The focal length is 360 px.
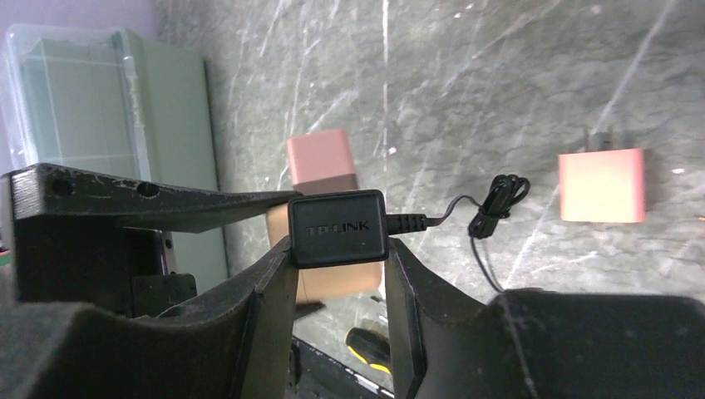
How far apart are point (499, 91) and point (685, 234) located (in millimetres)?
144

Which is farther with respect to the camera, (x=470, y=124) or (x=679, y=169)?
(x=470, y=124)

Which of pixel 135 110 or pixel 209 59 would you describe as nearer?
pixel 135 110

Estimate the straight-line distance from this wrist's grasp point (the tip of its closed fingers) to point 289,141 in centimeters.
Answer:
10.8

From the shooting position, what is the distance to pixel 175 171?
0.49 m

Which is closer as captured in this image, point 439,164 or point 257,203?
point 257,203

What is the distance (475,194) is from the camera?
28.8 cm

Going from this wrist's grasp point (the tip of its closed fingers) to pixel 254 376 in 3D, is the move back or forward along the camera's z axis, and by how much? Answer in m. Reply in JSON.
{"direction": "back", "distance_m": 0.073}

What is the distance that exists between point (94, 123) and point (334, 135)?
358 mm

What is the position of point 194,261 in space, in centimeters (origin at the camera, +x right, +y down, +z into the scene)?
(-24.0, 9.3, 52.6)

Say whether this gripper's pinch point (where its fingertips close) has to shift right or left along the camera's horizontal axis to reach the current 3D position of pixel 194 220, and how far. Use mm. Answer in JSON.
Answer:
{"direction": "left", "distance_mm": 85}

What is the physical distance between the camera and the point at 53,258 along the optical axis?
14.3 cm

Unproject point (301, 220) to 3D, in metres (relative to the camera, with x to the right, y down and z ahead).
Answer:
(-0.020, 0.008, 0.127)

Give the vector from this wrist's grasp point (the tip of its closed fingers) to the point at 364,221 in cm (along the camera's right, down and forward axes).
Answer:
(0.8, -1.0, -2.1)

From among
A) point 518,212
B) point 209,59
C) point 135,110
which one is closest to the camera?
point 518,212

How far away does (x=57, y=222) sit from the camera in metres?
0.15

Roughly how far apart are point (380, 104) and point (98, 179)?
239mm

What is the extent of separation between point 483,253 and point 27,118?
0.49 meters

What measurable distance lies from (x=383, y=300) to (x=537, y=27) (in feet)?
0.89

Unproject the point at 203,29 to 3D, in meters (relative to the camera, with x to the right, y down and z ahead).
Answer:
(-0.229, -0.248, 0.527)

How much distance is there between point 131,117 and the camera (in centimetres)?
44.9

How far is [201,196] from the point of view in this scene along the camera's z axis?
0.18 meters

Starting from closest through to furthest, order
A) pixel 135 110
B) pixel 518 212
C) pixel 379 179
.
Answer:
pixel 518 212, pixel 379 179, pixel 135 110

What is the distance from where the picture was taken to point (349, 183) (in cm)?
22.5

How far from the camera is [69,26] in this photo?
1.816ft

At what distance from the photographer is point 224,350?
0.06m

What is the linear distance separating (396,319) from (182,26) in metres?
0.63
